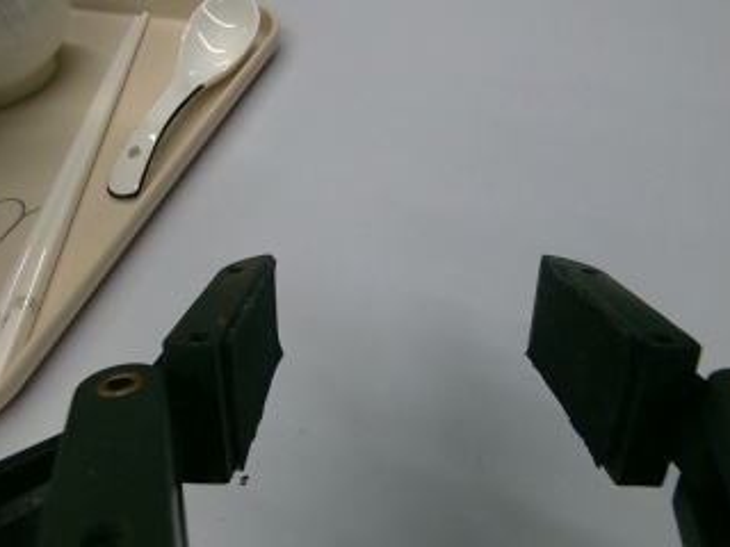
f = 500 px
Between the spot at x=151, y=345 and the spot at x=204, y=429, the one closer to the camera is the spot at x=204, y=429.
The spot at x=439, y=329 appears at a camera distance of 17.1 cm.
The camera depth at the spot at x=363, y=131 is 23.1 cm.
From the look of it, the spot at x=562, y=434 is 14.8 cm from the camera.
When the spot at x=498, y=256 and the spot at x=414, y=475 are compared by camera distance, the farther is the spot at x=498, y=256.
